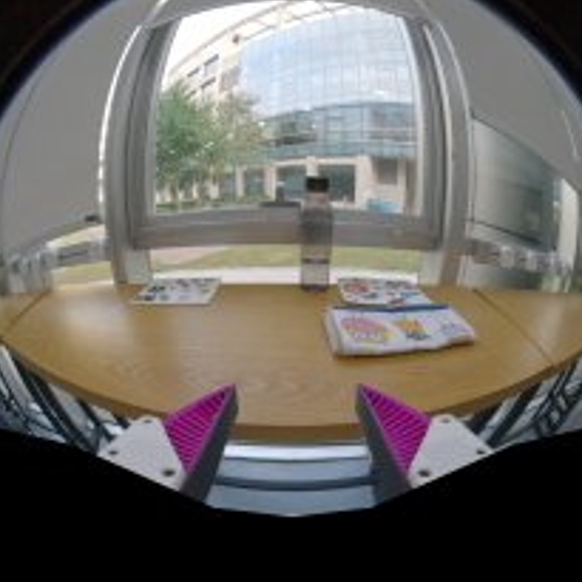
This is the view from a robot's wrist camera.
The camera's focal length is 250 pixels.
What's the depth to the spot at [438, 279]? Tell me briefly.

Looks like 61.4 cm.

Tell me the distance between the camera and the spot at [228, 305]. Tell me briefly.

The spot at [228, 305] sits about 50.2 cm away.

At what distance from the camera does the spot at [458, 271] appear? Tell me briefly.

Estimated at 59.3 cm.

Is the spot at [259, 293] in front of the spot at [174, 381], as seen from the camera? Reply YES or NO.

NO.

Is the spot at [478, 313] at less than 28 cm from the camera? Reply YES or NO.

NO.

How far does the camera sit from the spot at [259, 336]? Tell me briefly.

40.3 cm from the camera.

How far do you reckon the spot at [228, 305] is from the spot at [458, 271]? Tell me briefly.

About 62.1 cm, straight-line.

